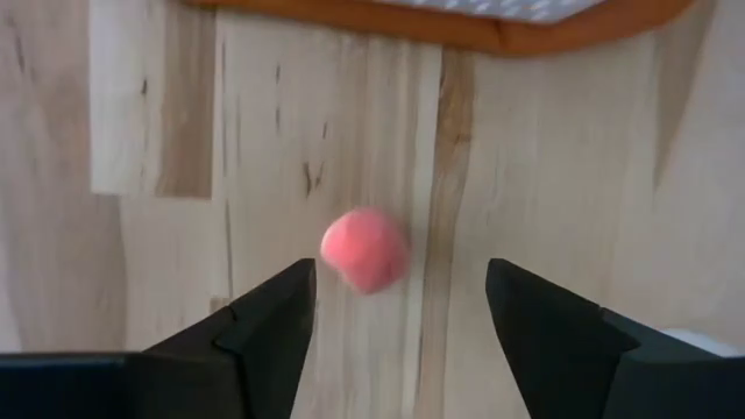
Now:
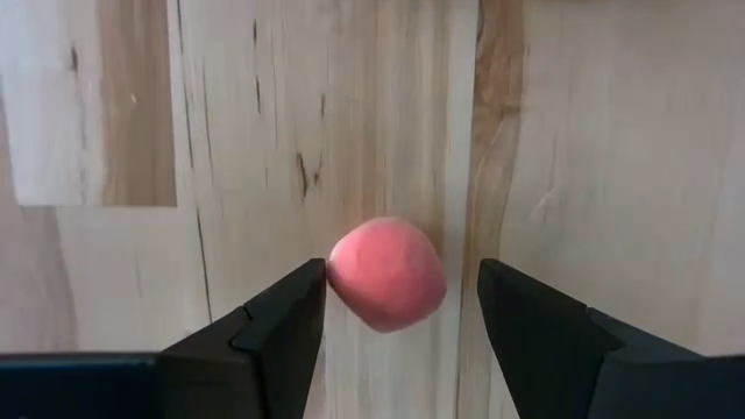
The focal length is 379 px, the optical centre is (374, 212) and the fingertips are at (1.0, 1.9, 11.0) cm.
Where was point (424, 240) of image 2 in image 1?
[396, 228]
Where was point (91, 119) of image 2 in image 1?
[152, 131]
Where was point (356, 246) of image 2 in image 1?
[346, 230]
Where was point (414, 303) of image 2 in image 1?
[387, 271]
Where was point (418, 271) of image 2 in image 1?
[390, 249]
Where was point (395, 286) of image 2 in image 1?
[372, 261]
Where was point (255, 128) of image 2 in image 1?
[274, 144]
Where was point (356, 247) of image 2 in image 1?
[346, 231]
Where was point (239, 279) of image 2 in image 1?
[256, 255]
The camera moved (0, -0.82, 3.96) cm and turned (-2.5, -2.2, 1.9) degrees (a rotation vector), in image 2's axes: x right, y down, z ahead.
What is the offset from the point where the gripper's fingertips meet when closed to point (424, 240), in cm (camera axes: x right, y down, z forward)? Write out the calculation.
Same point in image 1: (396, 228)
Lens distortion: small
Corrected for the turn = (396, 228) rotated by (2.5, 2.2, -1.9) degrees = (411, 210)
Parallax in y = 210 - 240 = -30 px
Pixels from centre = 210 - 212 = -2 px
Depth = (focal length * move down - pixels from centre * move ahead) / parallax = (379 * (-0.82) - (-2) * 3.96) / (-30) = (-310.78 - (-7.92)) / (-30) = -302.86 / (-30) = 10.1 cm
Right of the camera = (x - centre x) * depth / focal length = (424 - 374) * 10.1 / 379 = 1.3 cm
Down from the camera = (y - centre y) * depth / focal length = (240 - 212) * 10.1 / 379 = 0.7 cm
From the fingertips = (right, down, depth) - fingertips = (1.3, 0.7, 10.1) - (1.0, 1.9, 11.0) = (0.3, -1.2, -0.9) cm
If I closed now, would that point be between the fingertips? maybe
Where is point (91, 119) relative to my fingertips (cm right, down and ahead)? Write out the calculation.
Same point in image 1: (152, 131)
Lens distortion: small
Corrected for the turn = (152, 131) rotated by (2.5, 2.2, -1.9) degrees = (166, 123)
Parallax in x = 166 - 91 = 75 px
Pixels from centre = 166 - 374 = -208 px
Depth = (focal length * move right - pixels from centre * move ahead) / parallax = (379 * 0 - (-208) * 3.96) / 75 = (0 - (-823.68)) / 75 = 823.68 / 75 = 11.0 cm
Right of the camera ~ -8.4 cm
Down from the camera ~ -2.8 cm
From the fingertips = (right, down, depth) - fingertips = (-8.4, -2.8, 11.0) - (1.0, 1.9, 11.0) = (-9.4, -4.7, 0.0) cm
If I closed now, would that point be between the fingertips? no
